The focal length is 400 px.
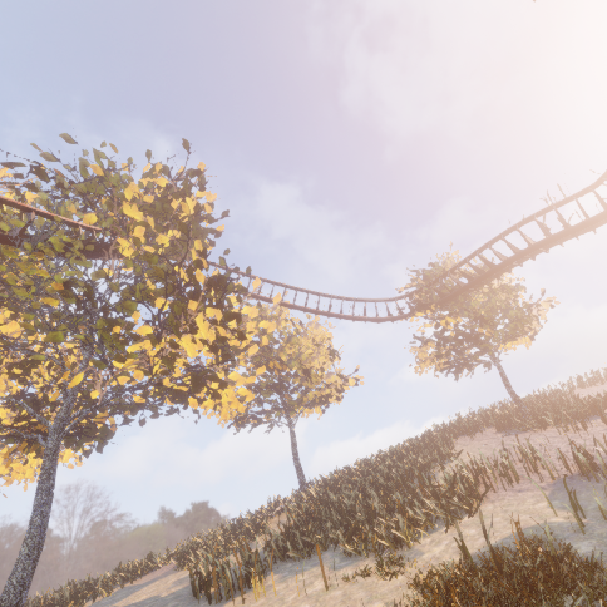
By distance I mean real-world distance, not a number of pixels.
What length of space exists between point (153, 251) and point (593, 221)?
2070 centimetres

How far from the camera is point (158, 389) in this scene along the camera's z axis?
17.8 meters

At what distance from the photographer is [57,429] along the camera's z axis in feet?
52.2

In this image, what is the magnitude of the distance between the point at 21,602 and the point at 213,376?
8.84 m

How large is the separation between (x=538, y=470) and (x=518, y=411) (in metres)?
12.2

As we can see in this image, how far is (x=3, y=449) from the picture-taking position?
2877 centimetres

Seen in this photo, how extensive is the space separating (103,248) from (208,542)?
17302 millimetres

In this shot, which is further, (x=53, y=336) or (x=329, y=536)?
(x=329, y=536)

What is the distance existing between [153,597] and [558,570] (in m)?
16.8

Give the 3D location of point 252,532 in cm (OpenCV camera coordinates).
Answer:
(-271, 1209, 2268)

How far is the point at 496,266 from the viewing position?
2200 cm

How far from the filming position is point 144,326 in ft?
50.2

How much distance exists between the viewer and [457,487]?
1538 centimetres

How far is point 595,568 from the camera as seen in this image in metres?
7.36

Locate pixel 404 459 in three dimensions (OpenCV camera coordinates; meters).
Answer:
(6.34, 9.63, 26.08)

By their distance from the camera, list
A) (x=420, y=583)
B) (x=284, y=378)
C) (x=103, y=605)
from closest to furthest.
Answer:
(x=420, y=583)
(x=103, y=605)
(x=284, y=378)

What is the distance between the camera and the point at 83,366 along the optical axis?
17.6 metres

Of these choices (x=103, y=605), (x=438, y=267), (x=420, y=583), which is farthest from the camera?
(x=438, y=267)

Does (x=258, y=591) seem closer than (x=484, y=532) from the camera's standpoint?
No

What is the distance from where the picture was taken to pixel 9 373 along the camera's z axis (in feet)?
67.5

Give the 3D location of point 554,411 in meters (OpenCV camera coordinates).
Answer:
(13.86, 5.84, 22.59)

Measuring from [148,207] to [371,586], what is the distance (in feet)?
55.2

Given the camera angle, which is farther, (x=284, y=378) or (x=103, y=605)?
(x=284, y=378)
